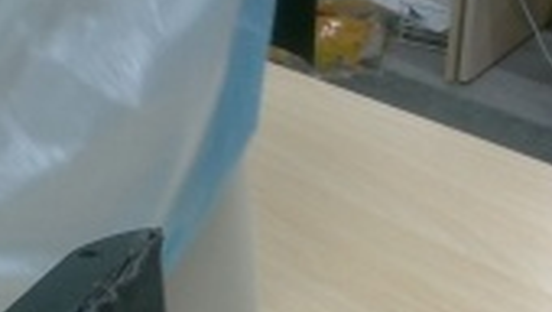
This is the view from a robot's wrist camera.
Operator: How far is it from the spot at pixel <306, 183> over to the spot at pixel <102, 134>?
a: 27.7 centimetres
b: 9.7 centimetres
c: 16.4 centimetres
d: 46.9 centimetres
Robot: a: 27.7 centimetres
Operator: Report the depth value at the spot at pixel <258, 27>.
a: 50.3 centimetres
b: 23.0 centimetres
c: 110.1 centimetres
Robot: b: 23.0 centimetres
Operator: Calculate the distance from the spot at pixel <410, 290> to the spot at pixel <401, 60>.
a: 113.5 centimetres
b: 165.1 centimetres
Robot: b: 165.1 centimetres
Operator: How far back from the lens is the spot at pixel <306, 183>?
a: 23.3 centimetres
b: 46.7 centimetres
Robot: b: 46.7 centimetres
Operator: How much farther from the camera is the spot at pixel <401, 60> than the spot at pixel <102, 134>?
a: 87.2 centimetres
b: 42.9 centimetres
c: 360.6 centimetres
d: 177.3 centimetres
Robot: d: 177.3 centimetres
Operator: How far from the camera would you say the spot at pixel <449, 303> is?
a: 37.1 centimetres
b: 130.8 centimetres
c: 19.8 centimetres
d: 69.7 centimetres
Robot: a: 37.1 centimetres
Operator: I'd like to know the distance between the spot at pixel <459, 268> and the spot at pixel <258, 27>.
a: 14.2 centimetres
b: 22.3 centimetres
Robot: b: 22.3 centimetres
